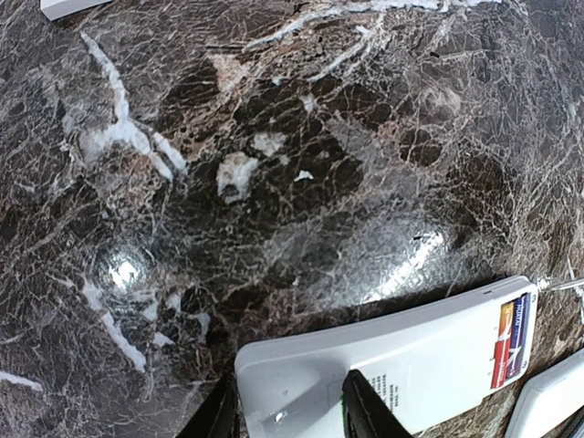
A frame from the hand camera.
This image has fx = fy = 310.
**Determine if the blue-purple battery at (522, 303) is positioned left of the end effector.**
no

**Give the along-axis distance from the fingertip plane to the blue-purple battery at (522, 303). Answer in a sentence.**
Along where the gripper points, the separation between its tips and the blue-purple battery at (522, 303) is 22 mm.

